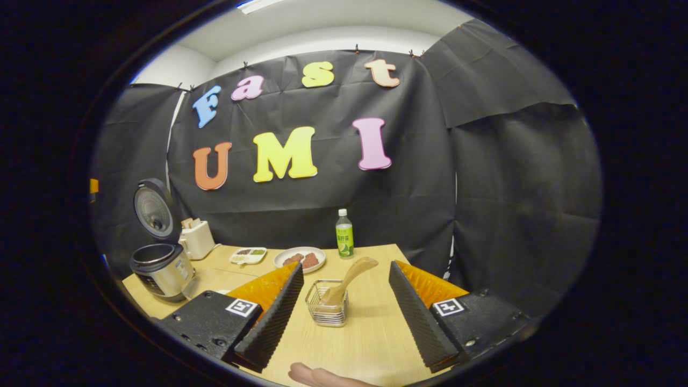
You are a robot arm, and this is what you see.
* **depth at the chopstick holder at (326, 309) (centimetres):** 25.8
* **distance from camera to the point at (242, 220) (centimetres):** 80.6
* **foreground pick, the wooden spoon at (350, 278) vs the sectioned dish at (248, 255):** wooden spoon
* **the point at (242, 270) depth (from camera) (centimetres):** 50.2
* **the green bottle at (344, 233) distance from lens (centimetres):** 58.8
